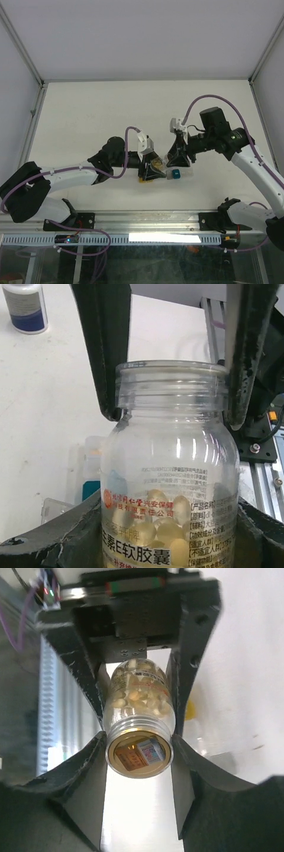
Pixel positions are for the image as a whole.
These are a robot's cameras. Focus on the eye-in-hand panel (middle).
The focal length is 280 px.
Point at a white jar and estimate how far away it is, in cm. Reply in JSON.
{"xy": [25, 307], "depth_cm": 38.3}
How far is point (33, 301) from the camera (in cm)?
38.2
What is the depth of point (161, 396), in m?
0.086
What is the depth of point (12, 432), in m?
0.325
